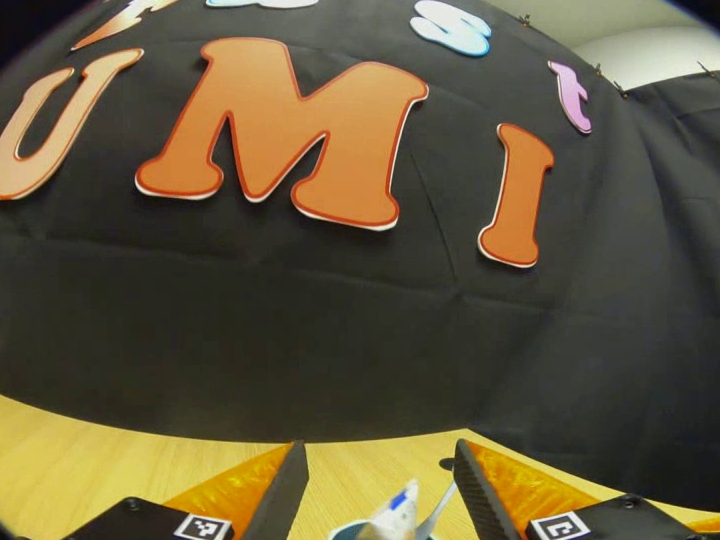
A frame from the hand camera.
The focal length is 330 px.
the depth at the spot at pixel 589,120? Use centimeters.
59.1 cm

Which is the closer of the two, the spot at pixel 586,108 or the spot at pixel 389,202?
the spot at pixel 389,202

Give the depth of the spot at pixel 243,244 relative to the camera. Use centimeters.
39.7 cm

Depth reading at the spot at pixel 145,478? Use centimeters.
23.9 cm

